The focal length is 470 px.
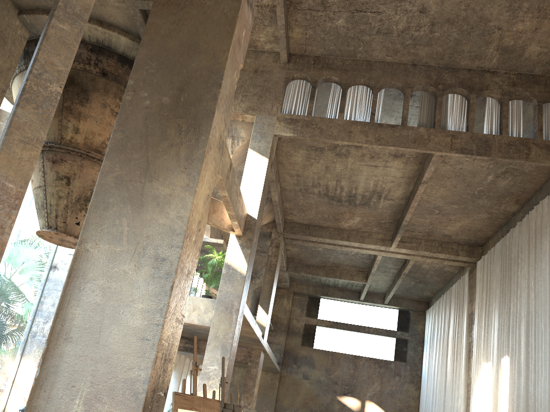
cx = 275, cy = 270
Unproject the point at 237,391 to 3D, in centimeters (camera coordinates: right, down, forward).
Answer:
(-217, 697, 2703)

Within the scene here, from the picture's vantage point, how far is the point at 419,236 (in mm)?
19203

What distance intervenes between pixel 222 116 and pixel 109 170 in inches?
56.5

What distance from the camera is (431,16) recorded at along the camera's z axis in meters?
11.8

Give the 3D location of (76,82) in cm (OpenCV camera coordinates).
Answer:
(-305, -287, 724)

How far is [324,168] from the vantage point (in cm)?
1540

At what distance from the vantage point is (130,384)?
14.2 feet

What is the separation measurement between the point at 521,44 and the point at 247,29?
9.44 metres

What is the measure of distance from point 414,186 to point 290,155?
4.14 m

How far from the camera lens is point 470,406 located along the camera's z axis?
56.9ft

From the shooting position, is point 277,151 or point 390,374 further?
point 390,374

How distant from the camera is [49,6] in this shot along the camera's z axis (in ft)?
22.1

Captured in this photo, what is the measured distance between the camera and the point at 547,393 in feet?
38.8

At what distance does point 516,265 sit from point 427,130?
547 cm

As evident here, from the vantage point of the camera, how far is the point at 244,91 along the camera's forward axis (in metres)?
13.5

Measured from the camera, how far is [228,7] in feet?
18.4

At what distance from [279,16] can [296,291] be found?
18.3 meters

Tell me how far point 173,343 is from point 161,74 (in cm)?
304

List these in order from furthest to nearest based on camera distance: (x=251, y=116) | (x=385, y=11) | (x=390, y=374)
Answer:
1. (x=390, y=374)
2. (x=251, y=116)
3. (x=385, y=11)

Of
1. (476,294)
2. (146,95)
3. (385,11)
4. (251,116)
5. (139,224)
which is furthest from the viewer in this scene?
(476,294)

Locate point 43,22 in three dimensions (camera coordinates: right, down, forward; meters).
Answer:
(-3.38, -3.62, 6.91)

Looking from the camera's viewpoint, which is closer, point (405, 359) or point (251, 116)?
point (251, 116)

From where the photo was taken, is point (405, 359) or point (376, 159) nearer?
point (376, 159)
